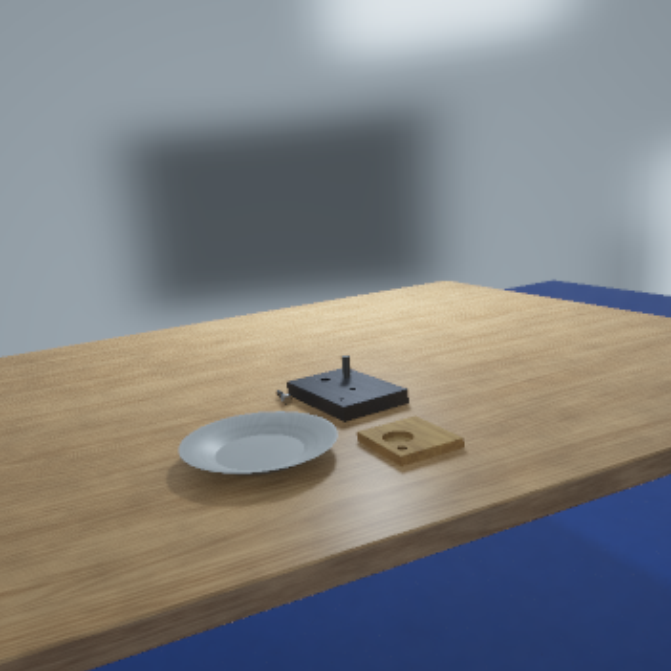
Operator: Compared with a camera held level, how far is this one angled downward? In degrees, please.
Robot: about 13 deg
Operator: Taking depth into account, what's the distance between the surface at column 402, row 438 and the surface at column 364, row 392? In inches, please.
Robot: about 5 inches
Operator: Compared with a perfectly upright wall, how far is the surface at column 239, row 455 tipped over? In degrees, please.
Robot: about 90 deg
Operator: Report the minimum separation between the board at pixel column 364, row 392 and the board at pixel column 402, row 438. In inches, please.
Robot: about 2 inches
